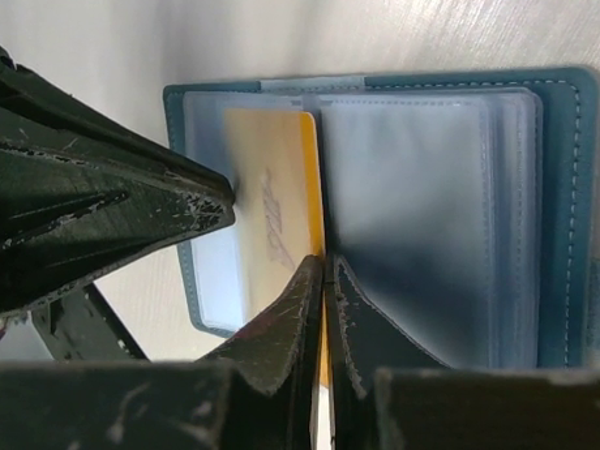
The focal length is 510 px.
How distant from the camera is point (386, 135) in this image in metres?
0.125

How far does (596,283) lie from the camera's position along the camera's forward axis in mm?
105

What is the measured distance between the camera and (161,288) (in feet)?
0.875

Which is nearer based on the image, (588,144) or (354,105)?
(588,144)

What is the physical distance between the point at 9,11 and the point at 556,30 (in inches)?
12.54

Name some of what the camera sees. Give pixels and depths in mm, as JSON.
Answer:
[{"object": "holder", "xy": [568, 205], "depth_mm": 103}]

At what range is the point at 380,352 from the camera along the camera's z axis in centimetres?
8.1

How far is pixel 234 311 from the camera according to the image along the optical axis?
20.8 cm

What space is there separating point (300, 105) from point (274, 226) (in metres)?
0.041

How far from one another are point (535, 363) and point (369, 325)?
5.0 centimetres

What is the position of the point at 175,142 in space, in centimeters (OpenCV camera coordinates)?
(-5.0, -3.3, 20.8)

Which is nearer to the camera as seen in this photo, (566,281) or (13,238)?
(566,281)

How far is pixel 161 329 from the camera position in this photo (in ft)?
0.922

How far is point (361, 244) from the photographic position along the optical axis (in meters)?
0.141

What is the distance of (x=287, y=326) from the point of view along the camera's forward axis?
0.307 feet

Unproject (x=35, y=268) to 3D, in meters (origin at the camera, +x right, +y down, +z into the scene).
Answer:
(-0.085, 0.014, 0.173)

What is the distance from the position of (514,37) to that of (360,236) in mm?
64

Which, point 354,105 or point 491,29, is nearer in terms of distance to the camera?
point 491,29
